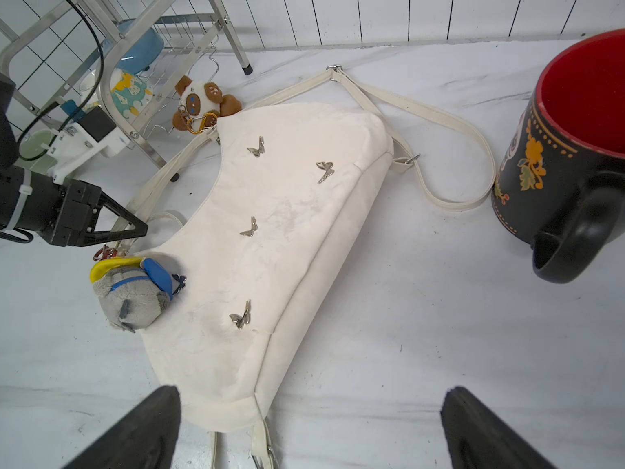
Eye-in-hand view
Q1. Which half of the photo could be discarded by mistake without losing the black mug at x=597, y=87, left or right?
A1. left

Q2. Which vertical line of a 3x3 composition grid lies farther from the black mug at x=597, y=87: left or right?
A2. left

